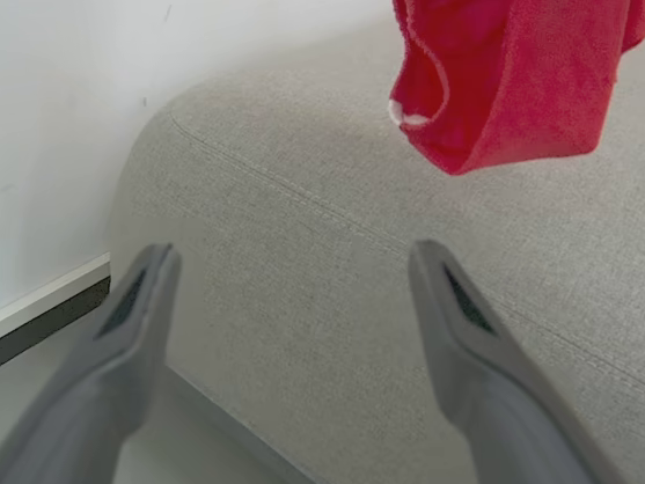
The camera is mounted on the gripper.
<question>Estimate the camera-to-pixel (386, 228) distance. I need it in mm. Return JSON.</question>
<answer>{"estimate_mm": 380}</answer>
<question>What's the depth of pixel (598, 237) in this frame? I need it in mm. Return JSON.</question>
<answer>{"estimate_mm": 379}</answer>
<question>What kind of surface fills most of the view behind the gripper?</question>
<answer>Grey fabric upholstery with a stitched seam</answer>
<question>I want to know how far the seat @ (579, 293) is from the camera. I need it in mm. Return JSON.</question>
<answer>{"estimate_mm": 351}</answer>
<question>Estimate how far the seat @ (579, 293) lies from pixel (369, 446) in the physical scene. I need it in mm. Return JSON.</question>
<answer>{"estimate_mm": 175}</answer>
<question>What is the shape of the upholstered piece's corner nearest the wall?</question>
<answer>The corner is smoothly rounded.</answer>
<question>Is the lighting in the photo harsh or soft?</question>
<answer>Soft and fairly even</answer>
